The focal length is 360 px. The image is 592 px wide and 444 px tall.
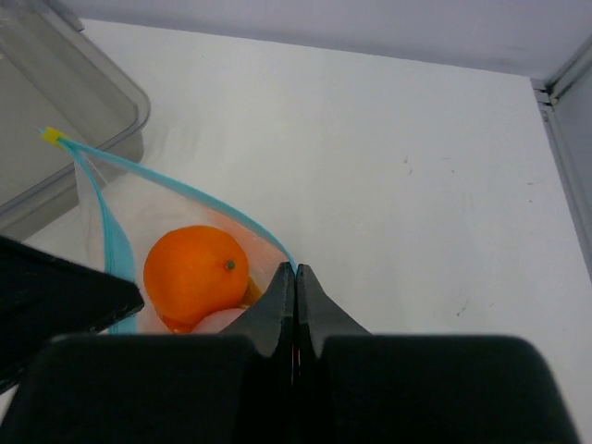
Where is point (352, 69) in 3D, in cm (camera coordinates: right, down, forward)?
(8.2, -24.3, 56.0)

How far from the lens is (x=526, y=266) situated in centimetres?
44.1

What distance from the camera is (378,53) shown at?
1.941 feet

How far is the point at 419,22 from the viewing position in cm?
54.0

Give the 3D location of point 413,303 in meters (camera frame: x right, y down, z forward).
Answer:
(0.128, 0.087, 0.405)

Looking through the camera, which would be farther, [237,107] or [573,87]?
[573,87]

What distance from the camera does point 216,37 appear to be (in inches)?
22.12

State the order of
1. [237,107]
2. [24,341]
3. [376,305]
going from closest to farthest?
[24,341] → [376,305] → [237,107]

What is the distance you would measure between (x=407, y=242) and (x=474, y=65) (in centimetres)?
36.5

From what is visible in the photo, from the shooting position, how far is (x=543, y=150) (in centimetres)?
52.8

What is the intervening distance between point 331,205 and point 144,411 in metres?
0.425

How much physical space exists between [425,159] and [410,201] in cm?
7.5

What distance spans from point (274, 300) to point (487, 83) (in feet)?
2.030

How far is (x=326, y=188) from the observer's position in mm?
461

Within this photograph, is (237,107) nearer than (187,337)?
No

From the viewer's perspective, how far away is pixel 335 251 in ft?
1.391

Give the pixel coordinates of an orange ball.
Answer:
(196, 269)

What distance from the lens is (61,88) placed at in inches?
18.97
